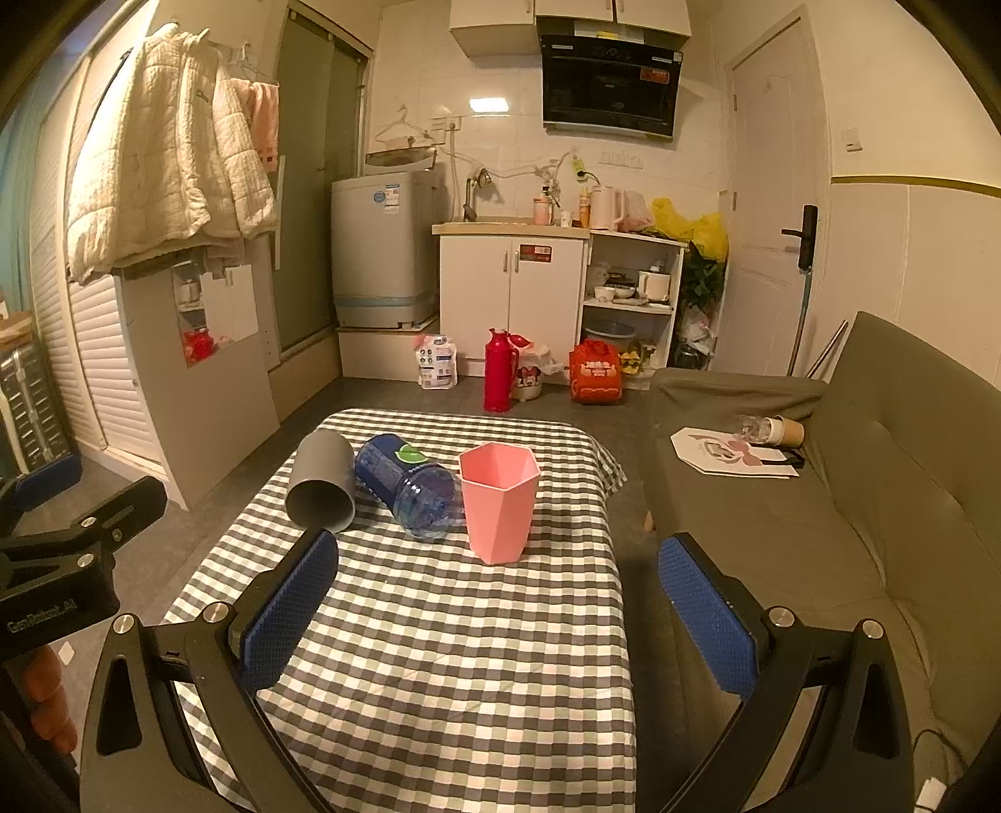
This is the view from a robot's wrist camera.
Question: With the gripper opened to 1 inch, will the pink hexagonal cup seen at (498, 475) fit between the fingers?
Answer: no

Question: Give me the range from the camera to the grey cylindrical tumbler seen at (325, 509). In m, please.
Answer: 0.37 metres

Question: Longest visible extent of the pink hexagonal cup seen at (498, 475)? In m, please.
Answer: 0.11 metres

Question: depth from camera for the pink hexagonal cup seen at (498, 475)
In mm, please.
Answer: 337 millimetres

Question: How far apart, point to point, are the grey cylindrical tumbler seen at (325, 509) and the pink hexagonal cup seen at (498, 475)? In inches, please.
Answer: 8 inches

